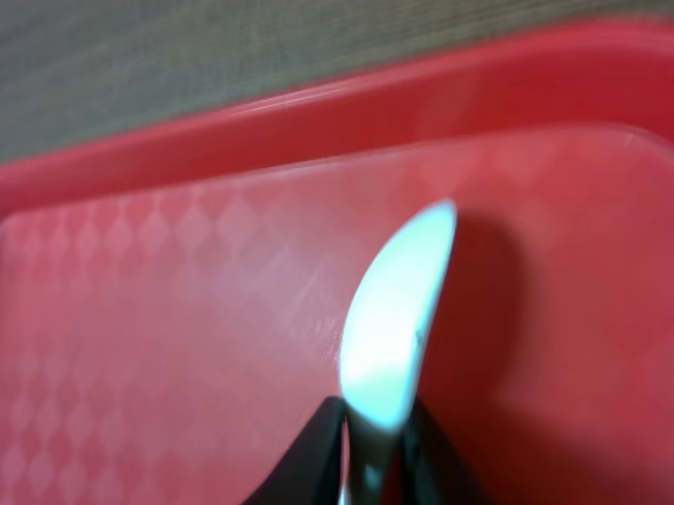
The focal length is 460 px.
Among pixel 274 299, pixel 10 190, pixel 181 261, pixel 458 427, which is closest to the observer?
pixel 458 427

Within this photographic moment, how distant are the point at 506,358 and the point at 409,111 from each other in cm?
5.8

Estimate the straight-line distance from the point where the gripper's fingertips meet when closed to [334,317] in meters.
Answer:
0.03

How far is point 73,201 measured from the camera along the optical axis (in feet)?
0.58

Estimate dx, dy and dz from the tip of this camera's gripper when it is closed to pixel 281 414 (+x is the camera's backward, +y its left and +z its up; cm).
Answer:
(-2.3, 2.1, -0.7)

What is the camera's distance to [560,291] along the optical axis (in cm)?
8.9

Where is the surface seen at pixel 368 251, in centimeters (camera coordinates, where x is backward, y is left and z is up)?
(-11.2, -0.8, 0.0)

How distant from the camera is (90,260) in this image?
16.9cm

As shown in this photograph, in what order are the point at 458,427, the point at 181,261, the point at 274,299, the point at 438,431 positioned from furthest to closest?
the point at 181,261 → the point at 274,299 → the point at 458,427 → the point at 438,431

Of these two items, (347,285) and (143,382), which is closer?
(347,285)

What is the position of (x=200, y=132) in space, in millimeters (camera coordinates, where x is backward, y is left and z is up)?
(-129, 37, 33)

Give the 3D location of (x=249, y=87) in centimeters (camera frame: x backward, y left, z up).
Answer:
(-14.7, 2.7, 5.2)

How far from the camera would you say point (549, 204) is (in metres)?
0.09

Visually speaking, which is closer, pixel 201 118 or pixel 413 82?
pixel 413 82

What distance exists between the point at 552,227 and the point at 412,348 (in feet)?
0.13

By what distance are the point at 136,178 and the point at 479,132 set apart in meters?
0.11

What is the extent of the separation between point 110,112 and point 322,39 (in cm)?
9.5

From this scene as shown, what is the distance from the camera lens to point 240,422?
12.4 cm

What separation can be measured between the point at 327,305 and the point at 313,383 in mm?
20

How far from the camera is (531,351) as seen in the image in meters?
0.09

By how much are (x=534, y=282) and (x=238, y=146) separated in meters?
0.09

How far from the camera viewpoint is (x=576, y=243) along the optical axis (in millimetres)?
89

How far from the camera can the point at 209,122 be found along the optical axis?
0.13 meters

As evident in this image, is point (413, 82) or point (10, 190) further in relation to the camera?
point (10, 190)

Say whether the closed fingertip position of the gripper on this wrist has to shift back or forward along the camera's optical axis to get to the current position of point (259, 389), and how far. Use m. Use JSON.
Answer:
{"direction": "forward", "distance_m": 0.028}

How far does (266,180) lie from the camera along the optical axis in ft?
0.43

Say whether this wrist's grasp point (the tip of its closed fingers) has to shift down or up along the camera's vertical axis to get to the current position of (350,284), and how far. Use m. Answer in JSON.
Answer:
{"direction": "up", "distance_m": 0.027}
